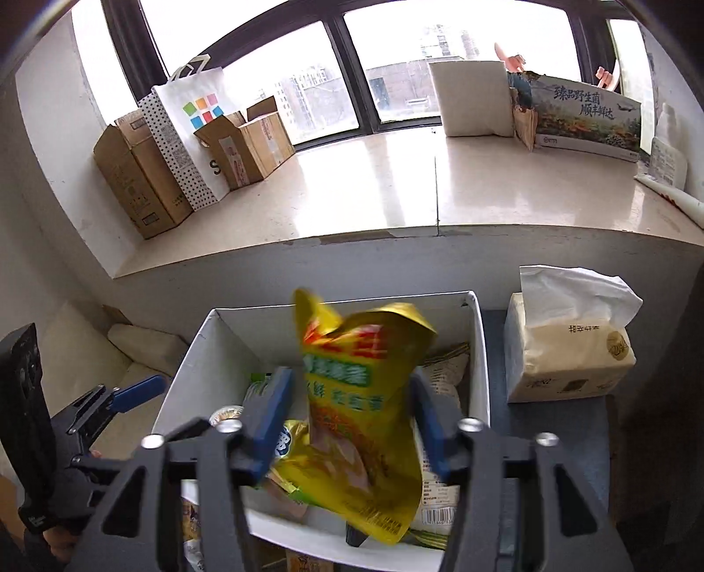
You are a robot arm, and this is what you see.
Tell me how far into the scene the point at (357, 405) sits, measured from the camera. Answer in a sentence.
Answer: From the lens, the point at (357, 405) is about 0.102 metres away.
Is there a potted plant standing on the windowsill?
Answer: No, there is no potted plant on the windowsill.
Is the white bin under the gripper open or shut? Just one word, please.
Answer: Open
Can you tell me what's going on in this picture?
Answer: A gripper holds a shiny yellow food packet over a white box of packaged goods, below a windowsill with cardboard boxes and a paper bag on it.
